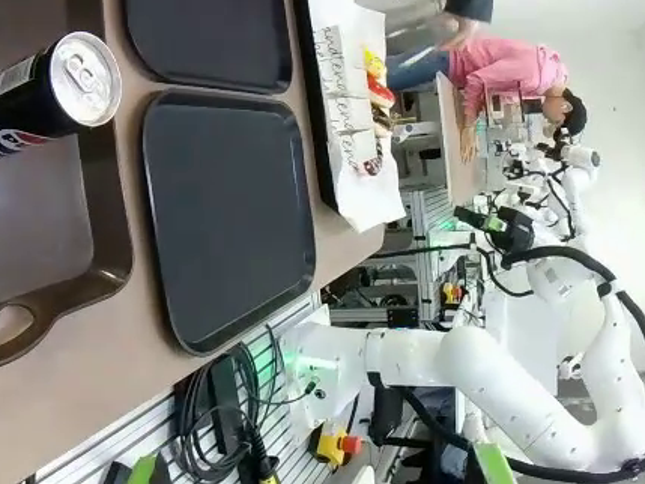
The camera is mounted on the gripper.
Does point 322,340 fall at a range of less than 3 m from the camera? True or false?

true

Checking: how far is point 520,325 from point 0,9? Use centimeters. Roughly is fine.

approximately 289 cm

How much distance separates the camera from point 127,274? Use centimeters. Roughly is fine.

approximately 40 cm

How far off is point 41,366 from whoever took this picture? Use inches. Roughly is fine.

approximately 14 in

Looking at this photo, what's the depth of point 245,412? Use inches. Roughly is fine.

approximately 35 in

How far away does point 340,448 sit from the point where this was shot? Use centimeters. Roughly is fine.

approximately 121 cm

